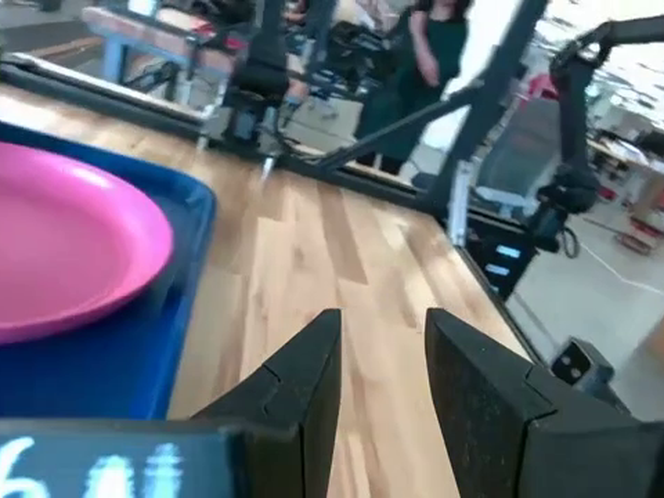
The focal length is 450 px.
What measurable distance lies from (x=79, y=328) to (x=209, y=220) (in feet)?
0.632

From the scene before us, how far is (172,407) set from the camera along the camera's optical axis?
0.285 metres

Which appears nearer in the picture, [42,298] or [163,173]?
[42,298]

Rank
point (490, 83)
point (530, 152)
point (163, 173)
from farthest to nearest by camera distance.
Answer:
point (530, 152), point (490, 83), point (163, 173)

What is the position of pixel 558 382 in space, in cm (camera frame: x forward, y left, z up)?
(6.9, -3.6, -2.1)

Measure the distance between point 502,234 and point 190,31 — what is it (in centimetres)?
145.0

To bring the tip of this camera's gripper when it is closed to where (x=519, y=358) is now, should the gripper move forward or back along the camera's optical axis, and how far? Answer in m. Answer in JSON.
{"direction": "back", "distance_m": 0.031}

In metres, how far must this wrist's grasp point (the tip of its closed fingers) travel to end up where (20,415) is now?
0.237

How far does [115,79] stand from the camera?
1.695m

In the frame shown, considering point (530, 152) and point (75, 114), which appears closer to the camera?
point (75, 114)

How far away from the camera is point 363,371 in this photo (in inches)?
14.84

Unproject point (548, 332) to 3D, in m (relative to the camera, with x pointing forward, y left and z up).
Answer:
(2.534, -1.252, -0.484)

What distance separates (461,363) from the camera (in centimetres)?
8.1

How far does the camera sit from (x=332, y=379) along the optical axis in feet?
0.272

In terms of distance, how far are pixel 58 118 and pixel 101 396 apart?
49.5cm

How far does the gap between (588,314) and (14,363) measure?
3359 millimetres

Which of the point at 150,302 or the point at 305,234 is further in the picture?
the point at 305,234

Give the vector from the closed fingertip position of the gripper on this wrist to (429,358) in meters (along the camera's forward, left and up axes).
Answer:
(-0.009, -0.008, -0.005)

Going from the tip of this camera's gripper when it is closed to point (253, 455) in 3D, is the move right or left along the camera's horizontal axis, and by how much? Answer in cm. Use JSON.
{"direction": "left", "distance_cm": 2.1}

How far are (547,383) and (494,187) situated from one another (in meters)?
2.288

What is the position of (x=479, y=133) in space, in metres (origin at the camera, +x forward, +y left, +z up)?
(0.752, -0.250, 0.196)

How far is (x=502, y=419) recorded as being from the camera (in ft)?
0.214

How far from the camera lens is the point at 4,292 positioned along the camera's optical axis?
30.2 centimetres

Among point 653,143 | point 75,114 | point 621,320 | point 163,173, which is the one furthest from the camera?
point 653,143

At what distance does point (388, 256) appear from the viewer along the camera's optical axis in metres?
0.599

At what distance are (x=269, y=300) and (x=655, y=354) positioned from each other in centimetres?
329.2

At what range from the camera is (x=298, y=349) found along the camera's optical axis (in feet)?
0.271
